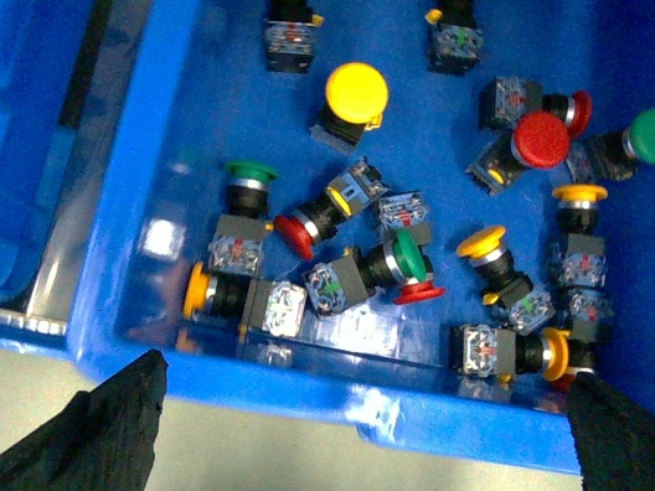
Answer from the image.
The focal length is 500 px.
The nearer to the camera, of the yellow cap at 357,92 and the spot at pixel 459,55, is the yellow cap at 357,92.
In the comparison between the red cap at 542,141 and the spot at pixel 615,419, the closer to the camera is the spot at pixel 615,419.
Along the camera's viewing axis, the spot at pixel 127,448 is 82 mm out.
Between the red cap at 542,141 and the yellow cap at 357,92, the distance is 123 mm.
